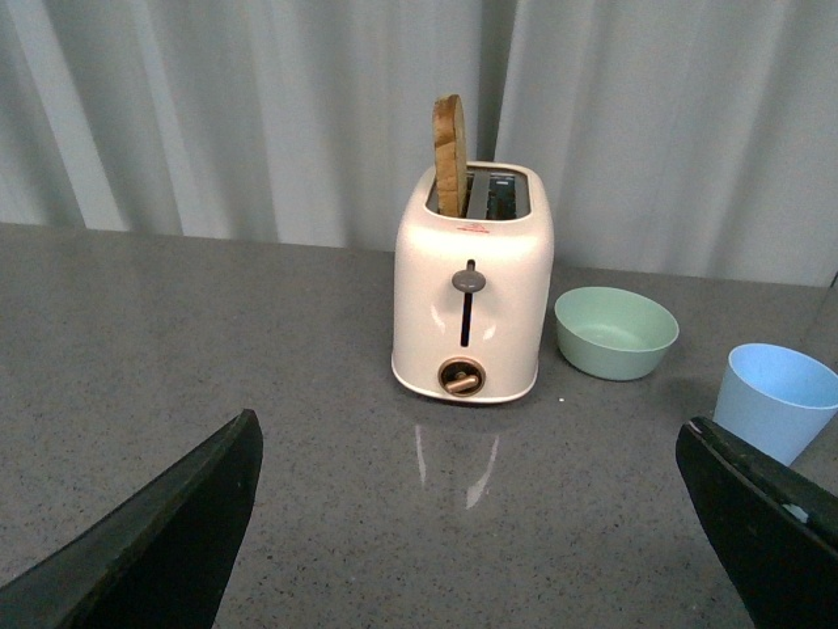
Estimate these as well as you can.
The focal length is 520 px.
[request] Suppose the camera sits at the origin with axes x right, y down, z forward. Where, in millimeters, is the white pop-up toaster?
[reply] (39, -34, 370)
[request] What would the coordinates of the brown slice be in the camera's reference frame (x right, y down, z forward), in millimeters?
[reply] (25, -159, 414)
